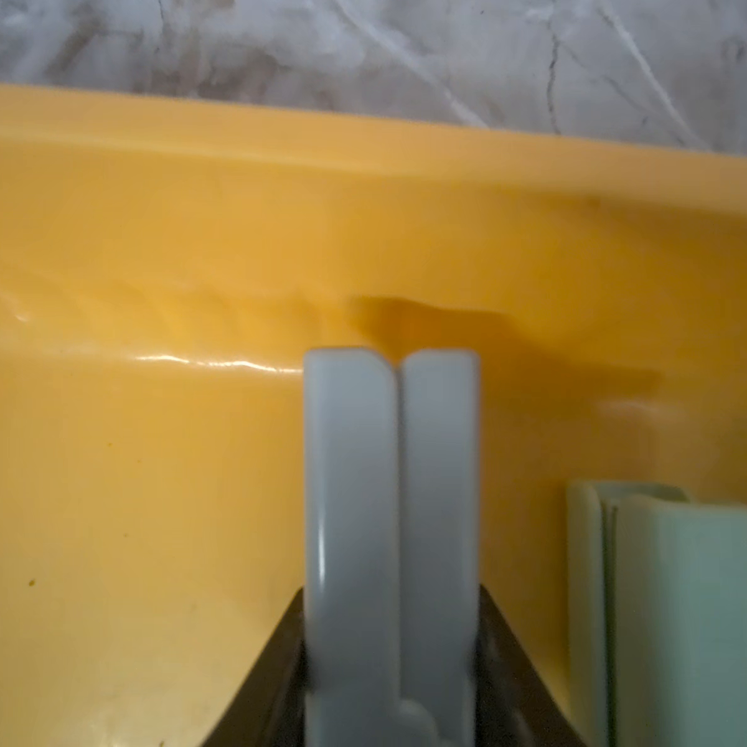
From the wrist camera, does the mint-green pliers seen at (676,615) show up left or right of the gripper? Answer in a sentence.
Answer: Relative to my fingers, the mint-green pliers seen at (676,615) is on my right.
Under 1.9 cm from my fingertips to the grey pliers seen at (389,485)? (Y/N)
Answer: N
